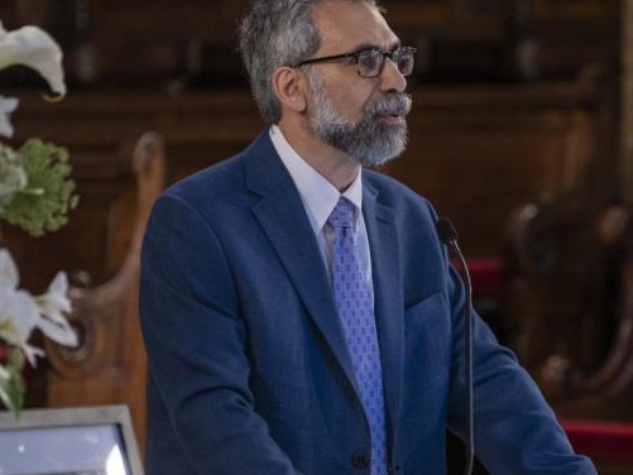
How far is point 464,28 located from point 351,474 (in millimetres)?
12142

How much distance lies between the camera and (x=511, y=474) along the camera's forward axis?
654 centimetres

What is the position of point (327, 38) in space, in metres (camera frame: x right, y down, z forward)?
(0.02, -0.31, 6.52)

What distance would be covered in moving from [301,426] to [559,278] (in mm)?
9212

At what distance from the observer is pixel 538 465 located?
646cm

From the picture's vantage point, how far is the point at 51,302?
4.45 m

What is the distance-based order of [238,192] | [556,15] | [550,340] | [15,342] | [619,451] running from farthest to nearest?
[556,15], [550,340], [619,451], [238,192], [15,342]

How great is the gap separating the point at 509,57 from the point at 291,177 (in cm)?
1160

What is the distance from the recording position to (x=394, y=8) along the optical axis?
726 inches

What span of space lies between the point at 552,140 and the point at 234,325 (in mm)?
11298

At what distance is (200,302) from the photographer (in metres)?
6.15

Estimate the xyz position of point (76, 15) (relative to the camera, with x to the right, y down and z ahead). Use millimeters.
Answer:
(-1073, -991, 18953)

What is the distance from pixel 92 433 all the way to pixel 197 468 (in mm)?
163

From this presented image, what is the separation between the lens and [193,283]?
243 inches

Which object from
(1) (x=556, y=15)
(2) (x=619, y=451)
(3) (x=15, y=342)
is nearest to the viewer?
(3) (x=15, y=342)

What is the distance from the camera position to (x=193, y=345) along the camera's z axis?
239 inches

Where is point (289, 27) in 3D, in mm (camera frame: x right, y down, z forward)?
(-41, -325, 6555)

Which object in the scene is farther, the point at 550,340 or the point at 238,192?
the point at 550,340

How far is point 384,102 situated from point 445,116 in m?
11.1

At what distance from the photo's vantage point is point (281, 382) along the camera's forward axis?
623cm

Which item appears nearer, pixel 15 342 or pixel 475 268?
pixel 15 342

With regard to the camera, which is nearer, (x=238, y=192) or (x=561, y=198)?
(x=238, y=192)

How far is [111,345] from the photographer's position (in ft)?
37.4
